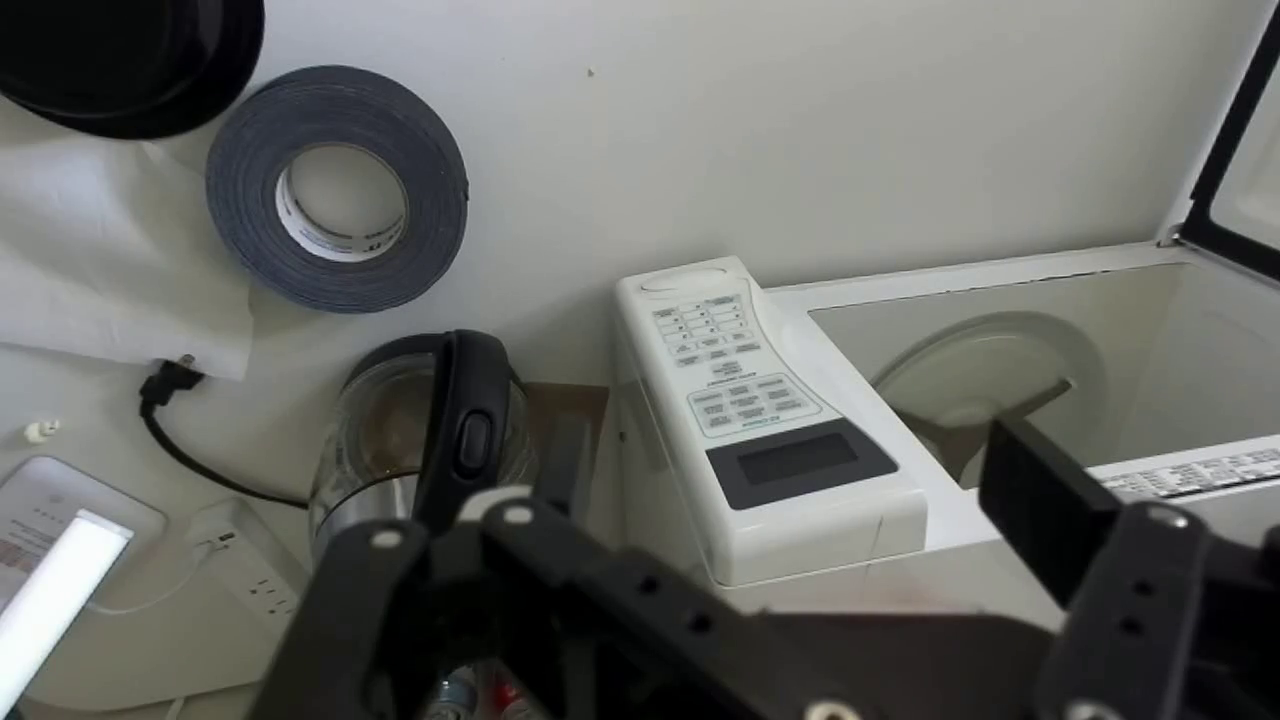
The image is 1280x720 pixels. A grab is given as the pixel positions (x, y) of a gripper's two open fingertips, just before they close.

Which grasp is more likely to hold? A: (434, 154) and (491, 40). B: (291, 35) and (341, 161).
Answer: B

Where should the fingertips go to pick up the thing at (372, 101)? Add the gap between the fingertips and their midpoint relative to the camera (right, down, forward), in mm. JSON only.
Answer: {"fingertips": [[204, 129], [314, 176]], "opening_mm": 65, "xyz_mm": [-243, -133, 463]}

